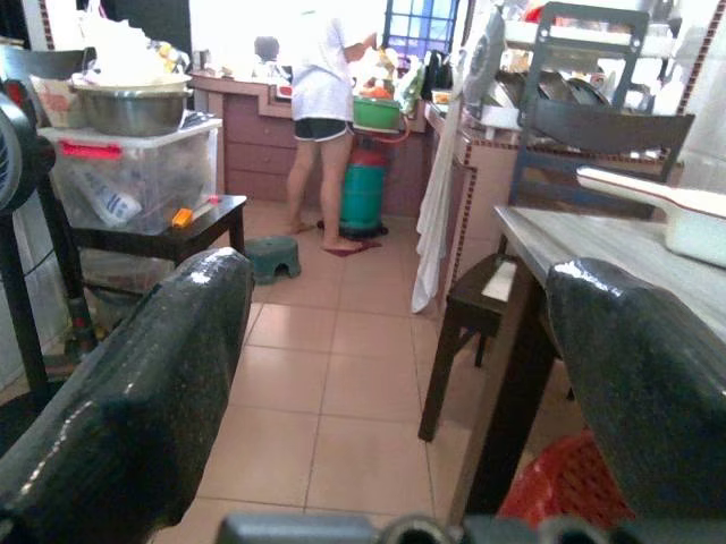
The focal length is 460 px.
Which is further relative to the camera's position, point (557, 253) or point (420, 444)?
point (420, 444)

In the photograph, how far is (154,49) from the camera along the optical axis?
1.08 meters

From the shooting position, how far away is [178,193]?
3.927 ft

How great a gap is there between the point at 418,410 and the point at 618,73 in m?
1.06

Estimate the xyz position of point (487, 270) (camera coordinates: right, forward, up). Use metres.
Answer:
(0.304, 1.134, -0.008)

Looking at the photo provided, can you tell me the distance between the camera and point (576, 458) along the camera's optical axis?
0.52m

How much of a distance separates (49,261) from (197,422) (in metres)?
1.44

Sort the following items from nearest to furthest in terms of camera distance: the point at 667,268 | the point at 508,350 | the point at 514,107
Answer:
the point at 667,268, the point at 508,350, the point at 514,107

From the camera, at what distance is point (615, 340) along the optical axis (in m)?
0.08

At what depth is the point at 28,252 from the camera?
1.17 m

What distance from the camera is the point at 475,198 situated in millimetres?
1304

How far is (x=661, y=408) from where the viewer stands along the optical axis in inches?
2.56

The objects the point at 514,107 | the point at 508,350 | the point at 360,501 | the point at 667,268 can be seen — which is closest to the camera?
the point at 667,268

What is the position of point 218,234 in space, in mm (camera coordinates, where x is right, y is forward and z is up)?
(-397, 1274, 90)

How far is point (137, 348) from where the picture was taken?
0.204 ft

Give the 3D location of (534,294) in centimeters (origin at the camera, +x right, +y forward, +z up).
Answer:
(20.1, 54.0, -3.2)

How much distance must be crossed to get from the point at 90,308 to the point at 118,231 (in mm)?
301

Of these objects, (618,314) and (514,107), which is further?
(514,107)

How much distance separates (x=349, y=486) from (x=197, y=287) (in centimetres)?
106.3

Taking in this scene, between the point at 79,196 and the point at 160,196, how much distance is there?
19.4 cm

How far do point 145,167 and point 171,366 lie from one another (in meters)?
1.13

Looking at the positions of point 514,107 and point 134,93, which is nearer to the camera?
point 134,93

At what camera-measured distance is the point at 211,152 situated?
53.20 inches
